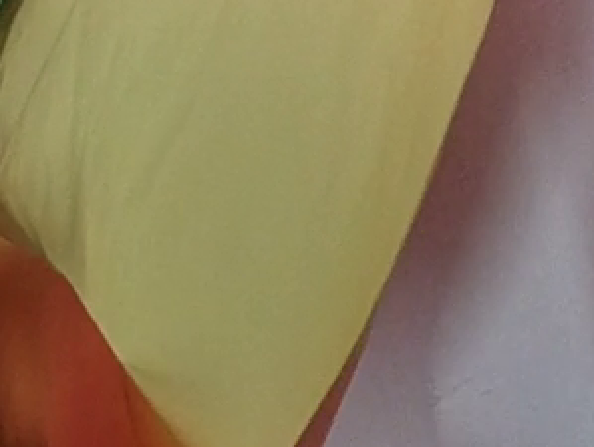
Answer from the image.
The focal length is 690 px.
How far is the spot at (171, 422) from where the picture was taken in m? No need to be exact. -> 0.17 metres
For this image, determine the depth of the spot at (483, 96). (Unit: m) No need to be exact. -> 0.15 metres
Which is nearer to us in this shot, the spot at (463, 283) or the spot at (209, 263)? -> The spot at (463, 283)
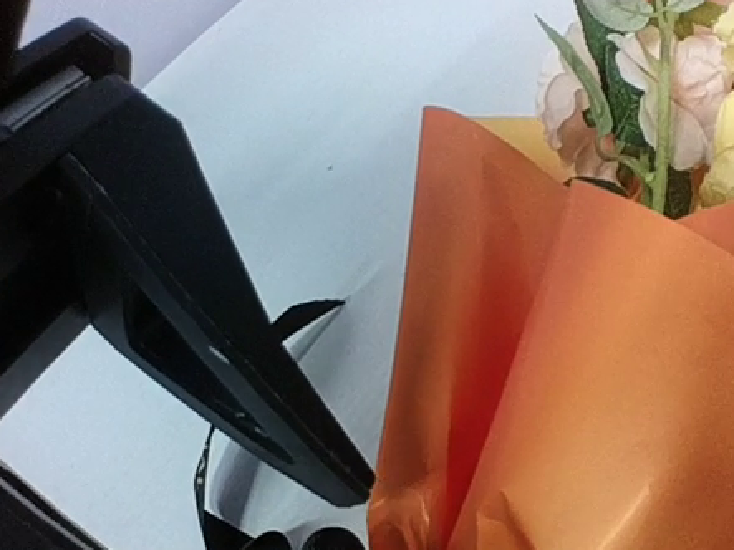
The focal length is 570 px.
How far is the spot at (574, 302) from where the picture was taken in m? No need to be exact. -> 0.09 metres
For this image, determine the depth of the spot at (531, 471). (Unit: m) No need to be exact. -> 0.08 metres
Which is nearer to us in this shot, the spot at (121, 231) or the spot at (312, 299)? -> The spot at (121, 231)
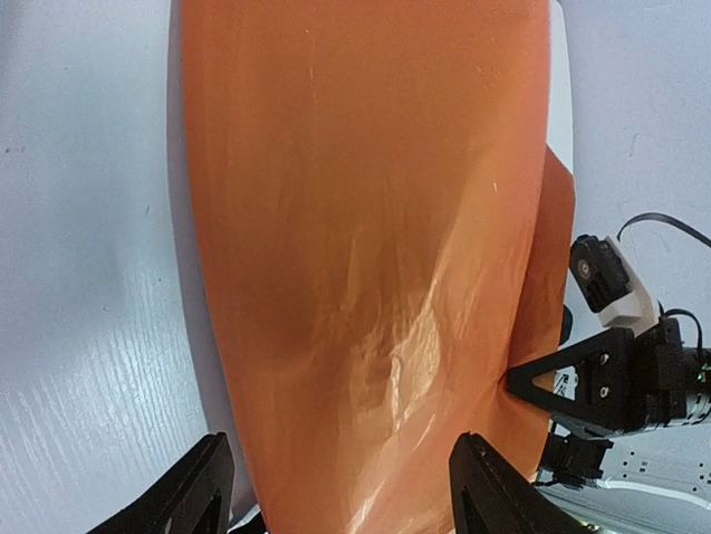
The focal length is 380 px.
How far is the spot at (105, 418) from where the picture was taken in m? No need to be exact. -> 0.12 metres
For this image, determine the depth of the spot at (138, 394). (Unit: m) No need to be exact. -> 0.13 metres
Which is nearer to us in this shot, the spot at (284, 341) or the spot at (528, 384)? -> The spot at (284, 341)
